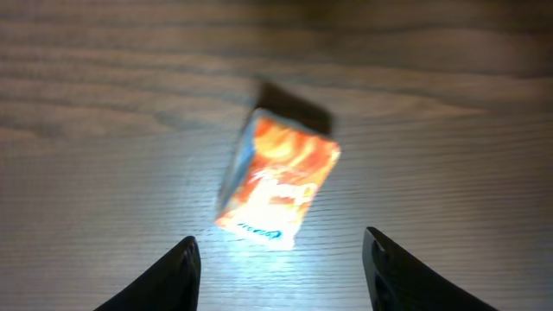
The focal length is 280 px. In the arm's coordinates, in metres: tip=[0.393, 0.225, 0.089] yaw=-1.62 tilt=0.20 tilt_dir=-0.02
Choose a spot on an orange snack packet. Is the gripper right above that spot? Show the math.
Orange snack packet: at (287, 156)
Spot straight below the gripper: (275, 192)
Offset right in the picture ~ 0.006 m
Offset up in the picture ~ 0.019 m
Picture right, in the arm's axes = (cos(yaw), sin(yaw)) = (cos(-1.62), sin(-1.62)) = (-0.049, -0.999)
Picture up, in the arm's axes = (-sin(yaw), cos(yaw)) = (0.999, -0.049)
Move = offset right * picture right + offset up * picture up = 0.006 * (-0.049, -0.999) + 0.019 * (0.999, -0.049) = (0.019, -0.007) m
Goal = tip + move = (0.393, 0.225) + (0.019, -0.007) = (0.412, 0.218) m
Distance to move = sqrt(0.019**2 + (-0.007)**2) = 0.02025 m
Lined up (within 0.02 m)? 0.02025 >= 0.02, so no
